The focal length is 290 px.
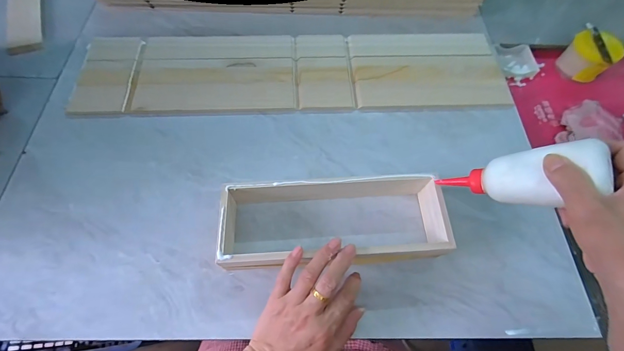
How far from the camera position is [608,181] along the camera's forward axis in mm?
256

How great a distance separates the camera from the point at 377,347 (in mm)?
417

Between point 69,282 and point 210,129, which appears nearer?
point 69,282

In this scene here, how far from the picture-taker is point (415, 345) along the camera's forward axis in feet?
3.043

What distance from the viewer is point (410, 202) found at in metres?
0.431

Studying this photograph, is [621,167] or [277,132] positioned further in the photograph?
[277,132]

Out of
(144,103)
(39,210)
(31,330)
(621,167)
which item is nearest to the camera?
(621,167)

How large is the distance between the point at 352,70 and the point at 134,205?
416mm

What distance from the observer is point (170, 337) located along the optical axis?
351mm

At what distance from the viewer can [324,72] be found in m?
0.524

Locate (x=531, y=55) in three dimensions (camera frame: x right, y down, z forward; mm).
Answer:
(432, -236, 579)

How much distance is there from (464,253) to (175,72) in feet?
1.784

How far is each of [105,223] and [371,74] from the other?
48.3 centimetres

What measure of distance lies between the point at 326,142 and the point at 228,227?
0.647 feet

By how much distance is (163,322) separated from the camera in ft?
1.169

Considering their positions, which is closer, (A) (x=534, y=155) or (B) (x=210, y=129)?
(A) (x=534, y=155)

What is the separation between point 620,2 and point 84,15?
113.8cm

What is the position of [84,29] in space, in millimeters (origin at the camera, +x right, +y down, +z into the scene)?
(-431, -278, 559)

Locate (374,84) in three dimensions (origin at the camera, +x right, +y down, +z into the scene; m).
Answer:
(0.112, -0.163, 0.525)

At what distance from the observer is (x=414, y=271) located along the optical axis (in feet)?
1.272

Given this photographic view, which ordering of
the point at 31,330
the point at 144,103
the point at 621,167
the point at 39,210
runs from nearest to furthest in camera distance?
1. the point at 621,167
2. the point at 31,330
3. the point at 39,210
4. the point at 144,103

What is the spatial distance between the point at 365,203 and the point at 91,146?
0.428 m

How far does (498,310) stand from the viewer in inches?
14.63
